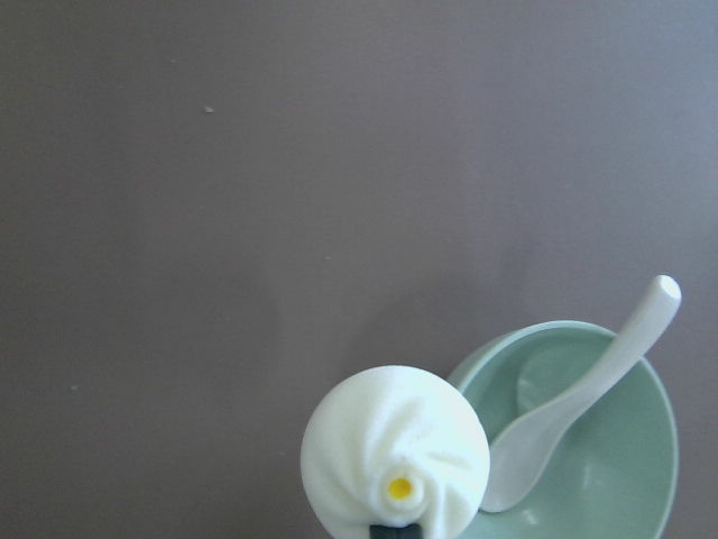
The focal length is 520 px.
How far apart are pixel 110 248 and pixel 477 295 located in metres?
0.193

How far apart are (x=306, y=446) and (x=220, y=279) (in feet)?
0.435

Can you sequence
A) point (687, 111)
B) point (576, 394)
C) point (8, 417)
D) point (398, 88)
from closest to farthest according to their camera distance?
point (8, 417)
point (576, 394)
point (398, 88)
point (687, 111)

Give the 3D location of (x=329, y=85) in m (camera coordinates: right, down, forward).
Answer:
(-0.016, -0.101, 0.281)

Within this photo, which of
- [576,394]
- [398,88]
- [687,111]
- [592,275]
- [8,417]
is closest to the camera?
[8,417]

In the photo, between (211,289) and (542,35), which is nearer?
(211,289)

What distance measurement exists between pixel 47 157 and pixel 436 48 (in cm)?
21.3

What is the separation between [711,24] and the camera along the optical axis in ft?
1.205

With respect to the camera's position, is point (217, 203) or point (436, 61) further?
point (436, 61)

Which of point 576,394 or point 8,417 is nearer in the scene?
point 8,417

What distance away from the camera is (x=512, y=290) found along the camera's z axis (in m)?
0.304

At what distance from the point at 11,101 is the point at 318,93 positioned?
0.473ft

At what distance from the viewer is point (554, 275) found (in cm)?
31.3

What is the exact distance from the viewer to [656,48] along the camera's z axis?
13.79 inches

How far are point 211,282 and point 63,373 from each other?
7.6cm

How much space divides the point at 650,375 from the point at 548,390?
50mm

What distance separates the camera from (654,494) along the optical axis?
260 millimetres

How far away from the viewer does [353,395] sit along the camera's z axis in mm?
148

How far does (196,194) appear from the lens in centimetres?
25.8

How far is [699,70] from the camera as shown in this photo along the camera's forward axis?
0.360m

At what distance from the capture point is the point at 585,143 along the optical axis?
0.327m

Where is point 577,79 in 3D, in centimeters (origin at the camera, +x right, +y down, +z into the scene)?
(13.7, -12.2, 32.9)

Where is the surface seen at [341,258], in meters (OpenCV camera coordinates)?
(-0.010, -0.007, 0.277)
